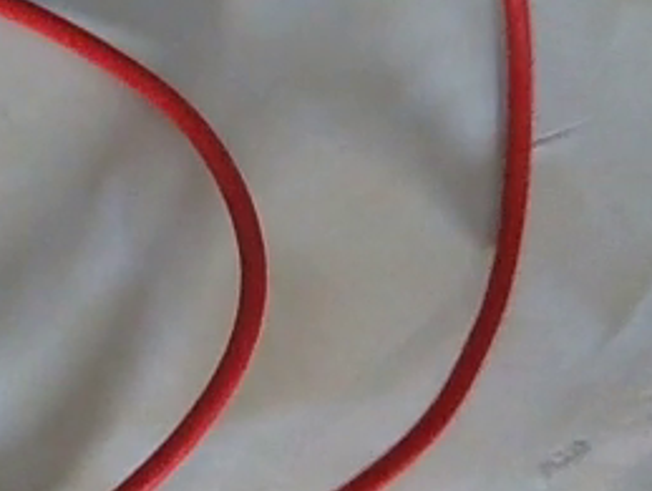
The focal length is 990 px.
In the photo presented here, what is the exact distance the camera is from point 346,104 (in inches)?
5.23

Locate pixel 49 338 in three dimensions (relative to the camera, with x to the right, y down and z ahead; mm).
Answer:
(-35, 12, 123)

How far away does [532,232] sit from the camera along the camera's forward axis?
0.452 ft

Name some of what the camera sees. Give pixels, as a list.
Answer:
- loose red cable (250, 260)

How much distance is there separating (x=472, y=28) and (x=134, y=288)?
2.24 inches

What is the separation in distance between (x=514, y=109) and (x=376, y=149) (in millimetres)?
20

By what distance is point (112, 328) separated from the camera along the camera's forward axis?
0.125 m

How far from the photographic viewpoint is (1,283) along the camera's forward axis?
122mm

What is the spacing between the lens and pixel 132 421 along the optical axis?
0.410 feet

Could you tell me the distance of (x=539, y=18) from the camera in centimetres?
13.9

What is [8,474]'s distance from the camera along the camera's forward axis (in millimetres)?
121

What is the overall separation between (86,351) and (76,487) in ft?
0.057

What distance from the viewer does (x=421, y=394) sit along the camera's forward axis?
0.438 feet

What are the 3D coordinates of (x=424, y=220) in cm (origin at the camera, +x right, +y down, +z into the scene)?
(1.3, -0.3, 13.5)
